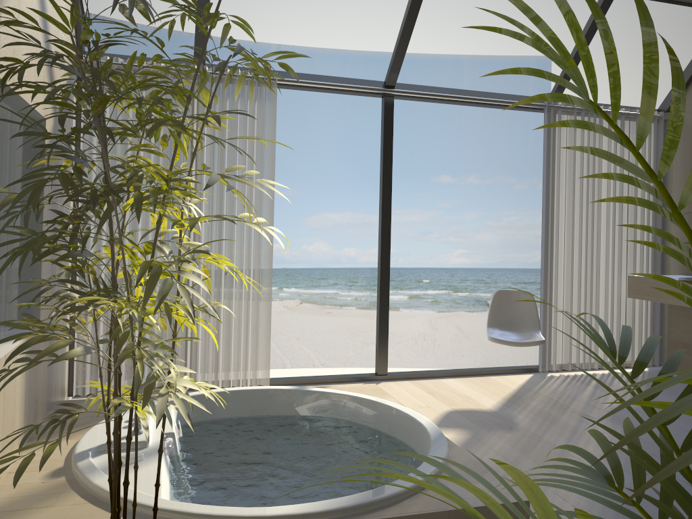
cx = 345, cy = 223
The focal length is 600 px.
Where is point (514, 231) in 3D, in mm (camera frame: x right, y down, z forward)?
(4196, 195, 14888)

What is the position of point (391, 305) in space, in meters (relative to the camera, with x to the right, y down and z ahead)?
(1.13, 2.02, 14.86)

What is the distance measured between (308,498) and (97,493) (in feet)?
2.55

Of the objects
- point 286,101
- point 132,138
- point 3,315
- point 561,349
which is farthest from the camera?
point 286,101

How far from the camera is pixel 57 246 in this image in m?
1.26

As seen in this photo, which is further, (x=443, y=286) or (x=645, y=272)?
(x=443, y=286)

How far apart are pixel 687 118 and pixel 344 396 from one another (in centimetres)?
363

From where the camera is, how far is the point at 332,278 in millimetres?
14701

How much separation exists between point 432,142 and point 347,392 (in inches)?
477

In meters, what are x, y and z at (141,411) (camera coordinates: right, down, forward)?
(-0.53, 0.49, 1.56)

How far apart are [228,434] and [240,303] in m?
1.01

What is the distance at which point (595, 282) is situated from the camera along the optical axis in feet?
15.4

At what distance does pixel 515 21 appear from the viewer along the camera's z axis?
2.11ft

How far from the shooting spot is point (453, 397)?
12.8 ft

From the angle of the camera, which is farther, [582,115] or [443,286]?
[443,286]

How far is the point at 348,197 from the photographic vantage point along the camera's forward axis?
14.8 m

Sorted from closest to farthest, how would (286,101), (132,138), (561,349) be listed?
(132,138), (561,349), (286,101)

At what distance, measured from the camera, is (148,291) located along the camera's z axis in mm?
1173

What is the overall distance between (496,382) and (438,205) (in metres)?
10.8

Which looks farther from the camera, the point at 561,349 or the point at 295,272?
the point at 295,272

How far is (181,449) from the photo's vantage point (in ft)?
9.25

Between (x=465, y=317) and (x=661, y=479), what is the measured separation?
1508 centimetres

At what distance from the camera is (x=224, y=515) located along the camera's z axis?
6.25 ft
